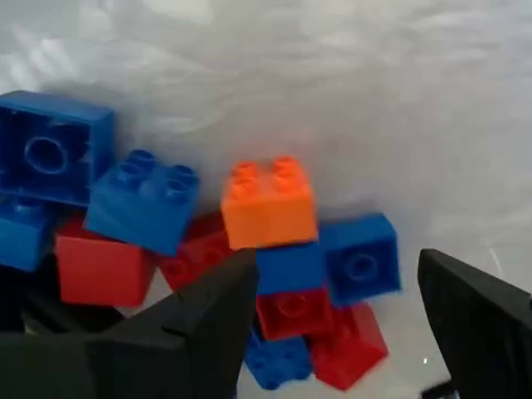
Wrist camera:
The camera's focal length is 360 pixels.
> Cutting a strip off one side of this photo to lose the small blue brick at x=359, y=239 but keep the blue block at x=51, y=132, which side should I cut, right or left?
right
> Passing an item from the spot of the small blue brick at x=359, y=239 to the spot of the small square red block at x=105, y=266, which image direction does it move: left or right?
left
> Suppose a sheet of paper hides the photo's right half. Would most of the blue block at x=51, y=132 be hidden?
no
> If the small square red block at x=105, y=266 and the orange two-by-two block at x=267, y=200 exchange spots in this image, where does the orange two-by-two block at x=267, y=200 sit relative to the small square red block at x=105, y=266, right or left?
left
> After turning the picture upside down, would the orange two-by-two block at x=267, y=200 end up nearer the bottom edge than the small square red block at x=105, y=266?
yes
